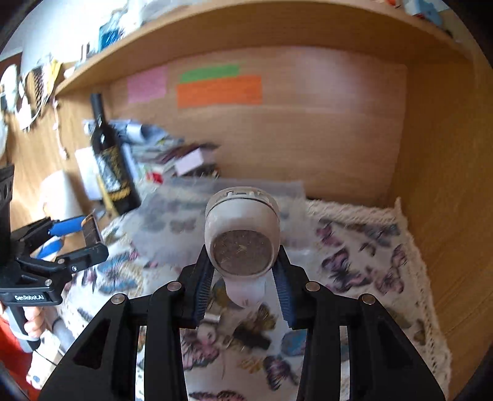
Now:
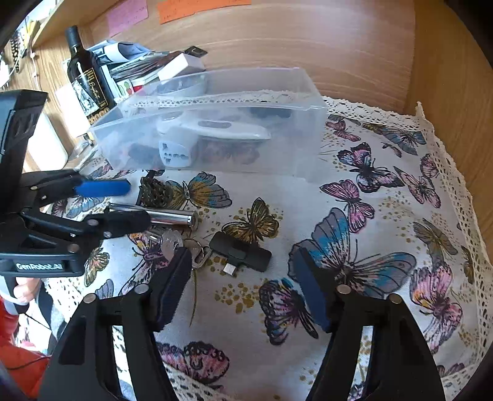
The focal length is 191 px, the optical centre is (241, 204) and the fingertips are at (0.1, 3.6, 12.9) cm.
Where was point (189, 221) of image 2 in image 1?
[218, 320]
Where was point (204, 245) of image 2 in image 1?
[228, 334]
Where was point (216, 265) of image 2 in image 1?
[237, 346]
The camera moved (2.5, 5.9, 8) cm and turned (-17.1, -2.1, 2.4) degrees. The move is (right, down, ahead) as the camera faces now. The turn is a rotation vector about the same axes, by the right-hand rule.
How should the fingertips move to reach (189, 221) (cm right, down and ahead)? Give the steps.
Match in image 1: (218, 320)
Lens distortion: large, but it mostly cancels out here
Without the rotation = (218, 320) rotated by (17.1, 2.1, -2.4) degrees = (231, 253)
Parallax in x = 231 − 189 = 42 px
Pixels from centre = 231 − 241 = -10 px
Depth = (focal length × move right − pixels from centre × move ahead) / parallax = (191 × 2.5 − (-10) × 8) / 42 = (477.5 − (-80)) / 42 = 557.5 / 42 = 13.3 cm
Right of the camera ≈ -3.8 cm
Down from the camera ≈ 1.2 cm
From the fingertips = (right, down, depth) − fingertips = (-3.8, 1.2, 13.3) − (0.1, 3.6, 12.9) = (-3.9, -2.4, 0.4) cm
Between the fingers? no
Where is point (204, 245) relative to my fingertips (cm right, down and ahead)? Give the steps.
Match in image 1: (228, 334)
Lens distortion: large, but it mostly cancels out here
Without the rotation = (228, 334) rotated by (17.1, 2.1, -2.4) degrees = (240, 263)
Parallax in x = 240 − 204 = 36 px
Pixels from centre = 240 − 241 = -1 px
Depth = (focal length × move right − pixels from centre × move ahead) / parallax = (191 × 2.5 − (-1) × 8) / 36 = (477.5 − (-8)) / 36 = 485.5 / 36 = 13.5 cm
Right of the camera = (x − centre x) × depth / focal length = (204 − 241) × 13.5 / 191 = -2.6 cm
Down from the camera = (y − centre y) × depth / focal length = (245 − 204) × 13.5 / 191 = 2.9 cm
From the fingertips = (right, down, depth) − fingertips = (-2.6, 2.9, 13.5) − (0.1, 3.6, 12.9) = (-2.7, -0.7, 0.6) cm
Between the fingers? maybe
